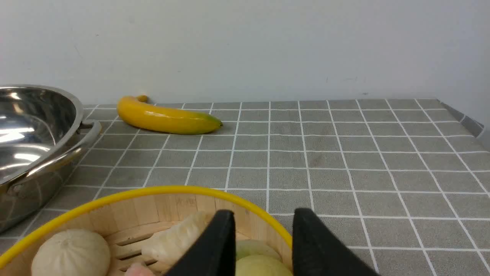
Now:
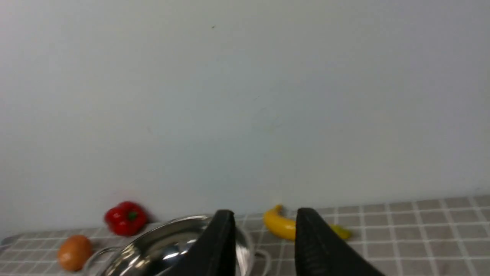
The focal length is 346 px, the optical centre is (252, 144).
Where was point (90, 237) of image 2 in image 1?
out of view
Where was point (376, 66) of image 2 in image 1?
out of view
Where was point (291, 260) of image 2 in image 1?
[142, 149]
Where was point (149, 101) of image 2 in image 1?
out of view
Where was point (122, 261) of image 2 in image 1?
out of view
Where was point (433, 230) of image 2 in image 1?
[312, 126]
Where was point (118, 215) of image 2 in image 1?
out of view
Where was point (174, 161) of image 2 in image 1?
out of view
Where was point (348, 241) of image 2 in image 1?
[217, 134]
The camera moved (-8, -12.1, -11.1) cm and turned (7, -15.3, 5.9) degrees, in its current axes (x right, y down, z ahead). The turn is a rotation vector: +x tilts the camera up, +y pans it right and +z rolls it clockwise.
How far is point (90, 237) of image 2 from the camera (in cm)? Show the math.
Match in image 1: out of view, so can't triangulate
Estimated depth ≈ 80.2 cm
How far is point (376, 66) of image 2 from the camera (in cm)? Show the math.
Match in image 1: out of view, so can't triangulate
Estimated depth ≈ 53.1 cm
